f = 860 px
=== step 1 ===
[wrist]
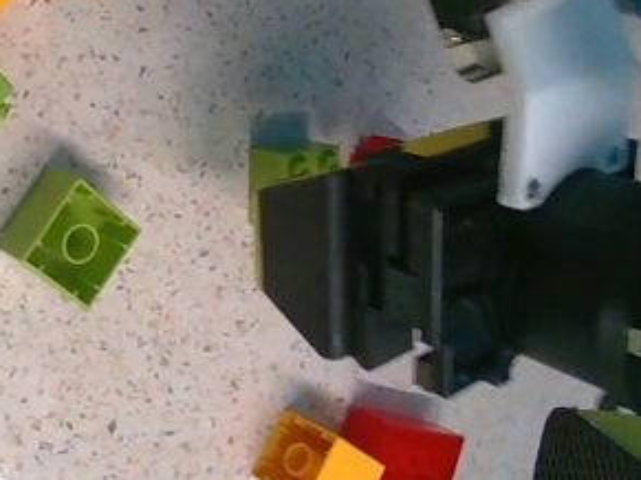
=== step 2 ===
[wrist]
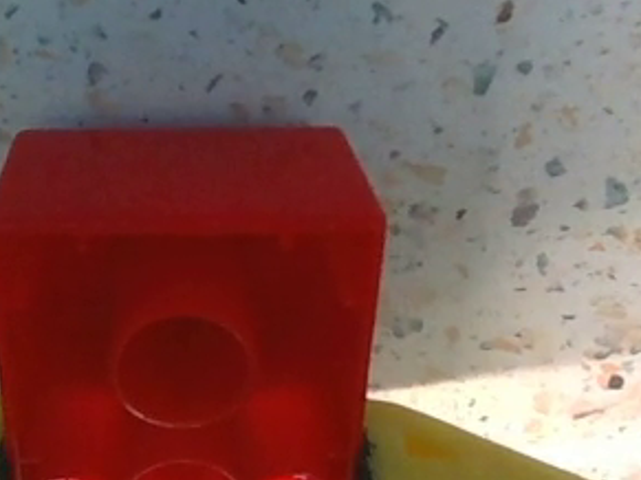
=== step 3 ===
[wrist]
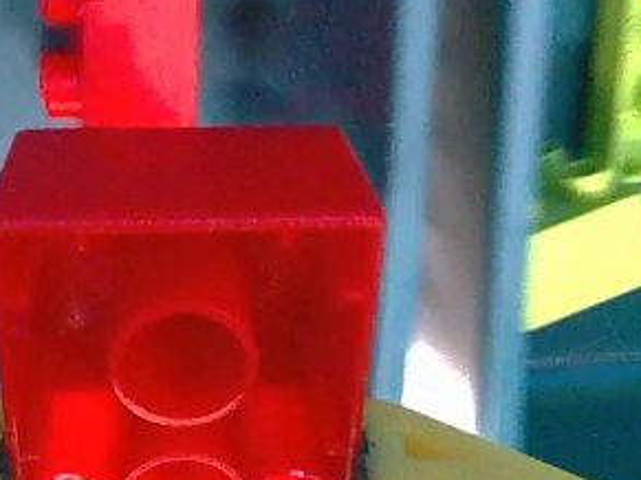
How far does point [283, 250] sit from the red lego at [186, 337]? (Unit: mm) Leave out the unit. 11
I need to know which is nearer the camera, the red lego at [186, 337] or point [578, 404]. red lego at [186, 337]
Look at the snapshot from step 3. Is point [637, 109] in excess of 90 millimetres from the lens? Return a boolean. True
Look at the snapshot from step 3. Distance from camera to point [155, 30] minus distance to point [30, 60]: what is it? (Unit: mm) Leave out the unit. -24
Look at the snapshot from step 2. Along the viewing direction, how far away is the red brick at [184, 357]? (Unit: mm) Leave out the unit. 73
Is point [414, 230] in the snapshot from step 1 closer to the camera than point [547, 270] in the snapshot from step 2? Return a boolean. False
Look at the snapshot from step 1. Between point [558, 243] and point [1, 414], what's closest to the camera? point [558, 243]
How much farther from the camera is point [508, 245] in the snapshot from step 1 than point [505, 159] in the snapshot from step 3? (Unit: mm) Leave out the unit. 122
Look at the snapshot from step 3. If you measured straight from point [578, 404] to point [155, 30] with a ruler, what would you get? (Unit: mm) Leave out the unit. 141
